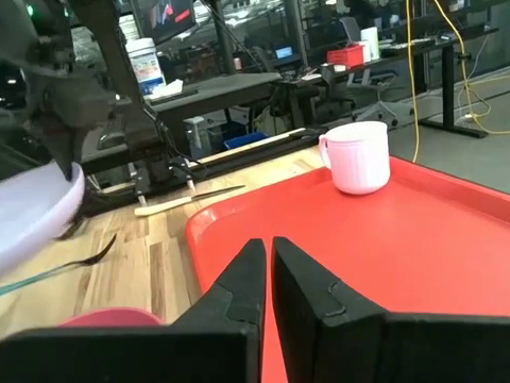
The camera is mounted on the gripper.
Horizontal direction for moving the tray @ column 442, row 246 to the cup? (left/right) left
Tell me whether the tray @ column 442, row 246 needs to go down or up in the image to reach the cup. up
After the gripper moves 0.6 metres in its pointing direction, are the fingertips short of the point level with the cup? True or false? false
